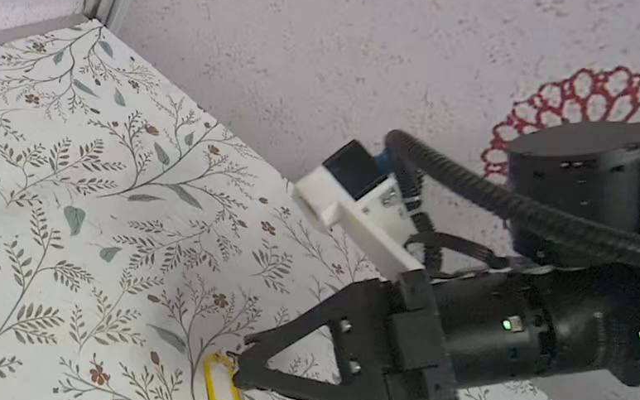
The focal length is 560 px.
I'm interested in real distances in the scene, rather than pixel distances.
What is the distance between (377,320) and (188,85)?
496 millimetres

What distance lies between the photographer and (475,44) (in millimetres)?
639

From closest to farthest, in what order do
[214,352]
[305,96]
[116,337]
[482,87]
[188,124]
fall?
[116,337], [214,352], [188,124], [482,87], [305,96]

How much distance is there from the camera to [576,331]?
1.112 ft

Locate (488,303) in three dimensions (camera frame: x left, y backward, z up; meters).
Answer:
(-0.082, -0.340, -0.053)

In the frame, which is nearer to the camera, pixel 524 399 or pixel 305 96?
pixel 524 399

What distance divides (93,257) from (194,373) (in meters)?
0.110

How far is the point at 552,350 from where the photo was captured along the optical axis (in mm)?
340

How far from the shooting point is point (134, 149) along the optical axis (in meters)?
0.519

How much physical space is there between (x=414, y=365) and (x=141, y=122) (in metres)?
0.370

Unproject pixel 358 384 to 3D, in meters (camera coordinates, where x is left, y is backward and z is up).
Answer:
(-0.018, -0.319, -0.093)

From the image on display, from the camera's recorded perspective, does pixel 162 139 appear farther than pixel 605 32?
No

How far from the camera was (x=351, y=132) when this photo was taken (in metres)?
0.696

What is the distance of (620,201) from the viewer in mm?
322

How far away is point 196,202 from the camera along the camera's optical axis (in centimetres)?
52.1

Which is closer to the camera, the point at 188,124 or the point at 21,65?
the point at 21,65

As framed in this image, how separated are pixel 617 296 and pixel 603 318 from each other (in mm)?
13

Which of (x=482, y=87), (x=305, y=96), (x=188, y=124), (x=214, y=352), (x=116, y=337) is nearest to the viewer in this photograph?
(x=116, y=337)

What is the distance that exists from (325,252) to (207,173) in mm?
141

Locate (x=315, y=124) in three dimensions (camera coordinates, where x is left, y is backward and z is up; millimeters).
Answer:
(13, -704, 82)

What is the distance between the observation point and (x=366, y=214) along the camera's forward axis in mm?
357

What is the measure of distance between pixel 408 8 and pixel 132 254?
1.244ft

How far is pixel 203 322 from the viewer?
42.3 centimetres
